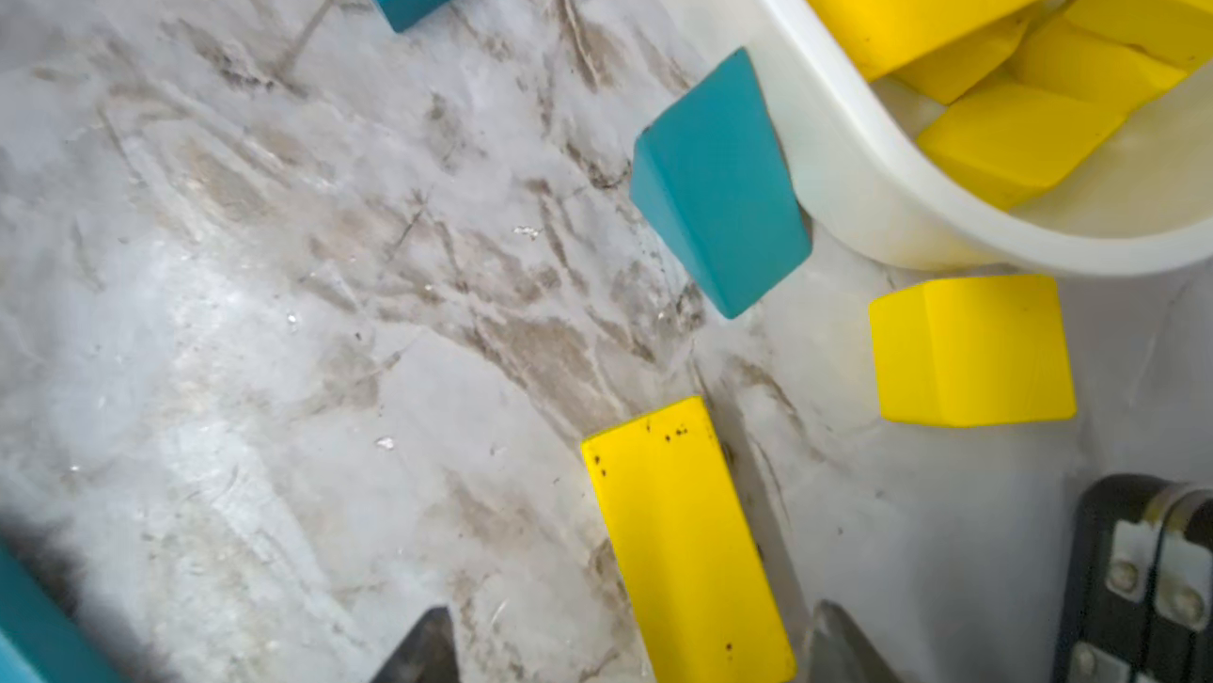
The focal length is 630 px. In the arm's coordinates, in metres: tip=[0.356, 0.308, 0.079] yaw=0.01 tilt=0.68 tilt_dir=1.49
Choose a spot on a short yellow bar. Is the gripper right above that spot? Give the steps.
Short yellow bar: at (685, 559)
Spot straight below the gripper: (622, 573)
Gap right in the picture ≈ 0.014 m
Gap up in the picture ≈ 0.003 m
Picture right, in the arm's axes = (cos(yaw), sin(yaw)) = (cos(0.01), sin(0.01)) = (1.000, 0.010)
Picture up, in the arm's axes = (-sin(yaw), cos(yaw)) = (-0.010, 1.000)
Move = gap right * picture right + gap up * picture up = 0.014 * (1.000, 0.010) + 0.003 * (-0.010, 1.000) = (0.014, 0.003) m
New position = tip + move = (0.356, 0.308) + (0.014, 0.003) = (0.370, 0.311) m
Length of the move = sqrt(0.014^2 + 0.003^2) = 0.014 m
Lined up (within 0.02 m)? 0.014 < 0.02, so yes
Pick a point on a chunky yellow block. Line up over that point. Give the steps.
Chunky yellow block: at (970, 347)
Spot straight below the gripper: (622, 573)
Gap right in the picture ≈ 0.072 m
Gap up in the picture ≈ 0.045 m
Picture right, in the arm's axes = (cos(yaw), sin(yaw)) = (cos(0.01), sin(0.01)) = (1.000, 0.010)
Picture up, in the arm's axes = (-sin(yaw), cos(yaw)) = (-0.010, 1.000)
Move = gap right * picture right + gap up * picture up = 0.072 * (1.000, 0.010) + 0.045 * (-0.010, 1.000) = (0.072, 0.046) m
New position = tip + move = (0.356, 0.308) + (0.072, 0.046) = (0.428, 0.354) m
Length of the move = sqrt(0.072^2 + 0.046^2) = 0.085 m
Already lined up (within 0.02 m)? 0.085 >= 0.02, so no
